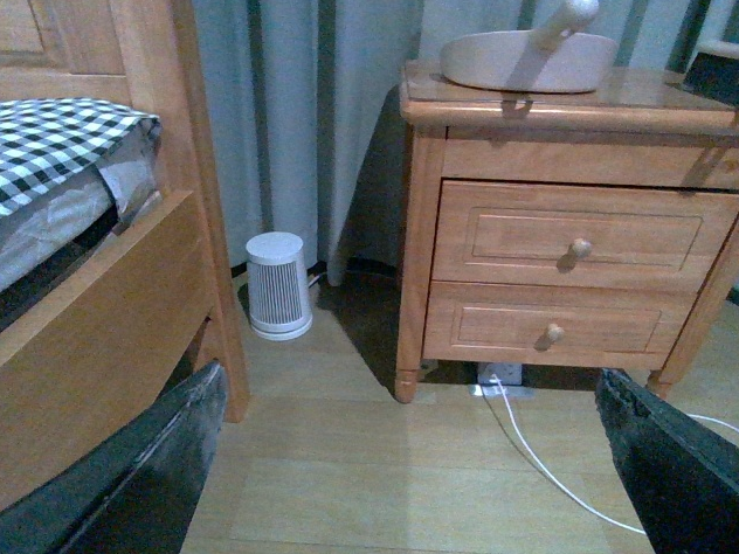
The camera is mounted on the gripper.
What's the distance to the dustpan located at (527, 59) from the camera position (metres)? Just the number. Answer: 0.549
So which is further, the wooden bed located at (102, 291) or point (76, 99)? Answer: point (76, 99)
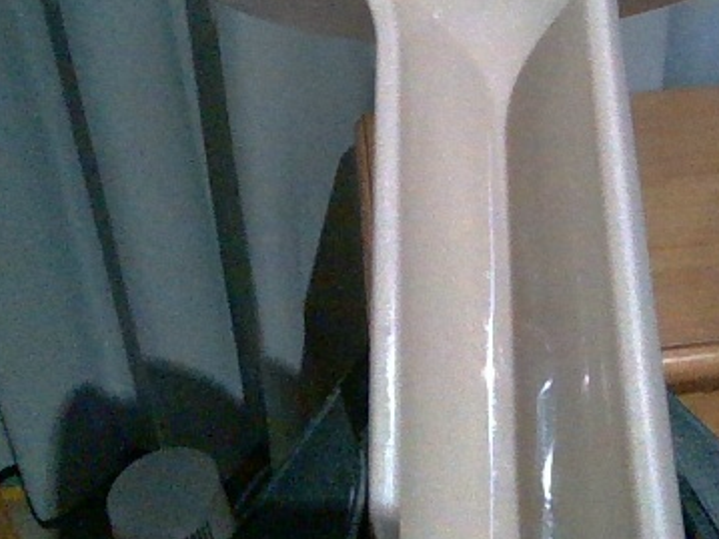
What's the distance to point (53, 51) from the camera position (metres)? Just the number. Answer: 0.764
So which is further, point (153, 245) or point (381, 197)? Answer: point (153, 245)
